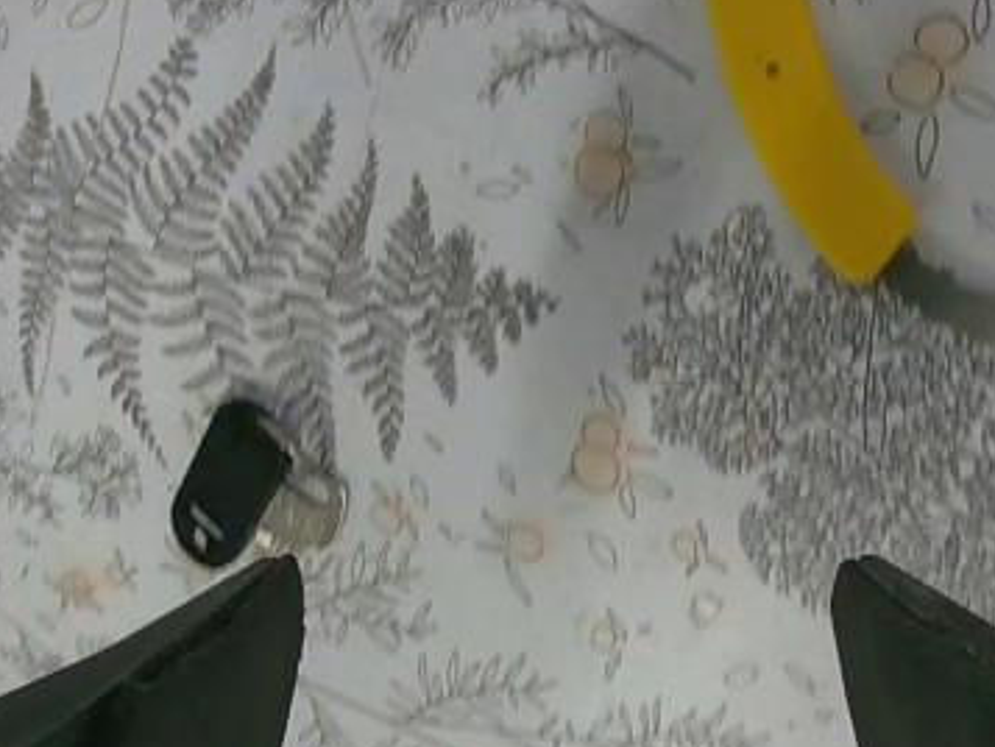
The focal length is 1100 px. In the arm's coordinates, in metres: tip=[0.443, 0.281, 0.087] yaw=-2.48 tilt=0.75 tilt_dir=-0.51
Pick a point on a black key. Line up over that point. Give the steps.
Black key: at (241, 486)
Where the gripper would land: (704, 467)
Offset right in the image: about -0.107 m
Offset up in the image: about -0.010 m
Image right, in the arm's axes = (cos(yaw), sin(yaw)) = (cos(-2.48), sin(-2.48)) = (-0.789, -0.614)
Image up, in the arm's axes = (-sin(yaw), cos(yaw)) = (0.614, -0.789)
Move = offset right * image right + offset up * image up = -0.107 * (-0.789, -0.614) + (-0.010) * (0.614, -0.789) = (0.078, 0.074) m
Goal = tip + move = (0.443, 0.281) + (0.078, 0.074) = (0.521, 0.355) m
Distance to move = sqrt(0.078^2 + 0.074^2) = 0.108 m
Lined up before the move (within 0.02 m)? 0.108 >= 0.02, so no
